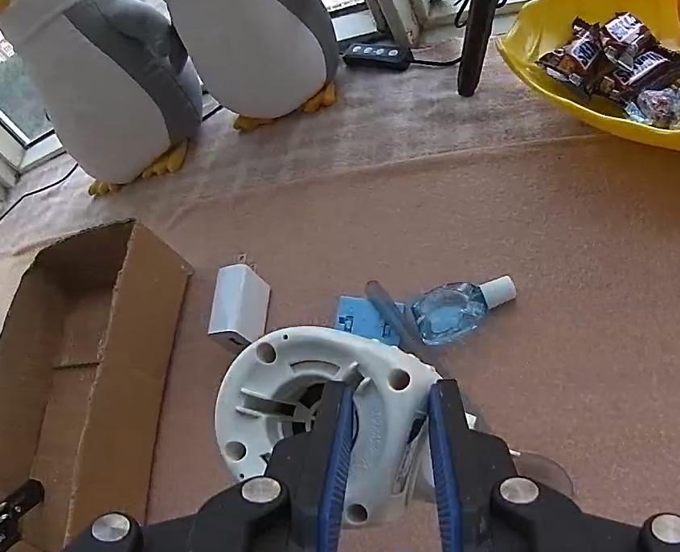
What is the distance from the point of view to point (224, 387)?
0.426 feet

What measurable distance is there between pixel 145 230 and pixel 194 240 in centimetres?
6.5

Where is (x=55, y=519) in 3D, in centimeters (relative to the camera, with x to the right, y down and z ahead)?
(-22.7, 18.9, 30.9)

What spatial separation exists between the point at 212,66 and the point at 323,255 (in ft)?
0.678

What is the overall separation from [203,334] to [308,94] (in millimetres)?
222

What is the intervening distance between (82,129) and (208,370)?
11.95 inches

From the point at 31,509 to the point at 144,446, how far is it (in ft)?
0.451

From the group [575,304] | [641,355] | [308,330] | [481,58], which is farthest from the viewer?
[481,58]

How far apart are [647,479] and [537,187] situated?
7.19 inches

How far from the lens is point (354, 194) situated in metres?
0.346

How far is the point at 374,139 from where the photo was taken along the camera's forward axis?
372 mm

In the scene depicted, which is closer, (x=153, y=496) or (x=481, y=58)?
(x=153, y=496)

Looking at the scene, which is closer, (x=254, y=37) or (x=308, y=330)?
(x=308, y=330)

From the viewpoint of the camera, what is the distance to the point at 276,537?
71 millimetres

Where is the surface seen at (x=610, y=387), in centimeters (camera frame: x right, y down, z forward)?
(12.9, 5.5, 20.9)

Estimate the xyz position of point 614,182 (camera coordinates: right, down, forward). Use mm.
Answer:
(164, -56, 262)

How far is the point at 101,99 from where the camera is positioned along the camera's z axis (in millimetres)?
420

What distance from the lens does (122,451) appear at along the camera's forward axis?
10.83 inches

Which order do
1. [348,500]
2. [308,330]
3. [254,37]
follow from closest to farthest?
[348,500], [308,330], [254,37]

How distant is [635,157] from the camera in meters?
0.264

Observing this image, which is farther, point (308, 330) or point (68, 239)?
point (68, 239)

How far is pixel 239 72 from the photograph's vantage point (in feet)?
1.291

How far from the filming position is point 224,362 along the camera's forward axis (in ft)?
1.045
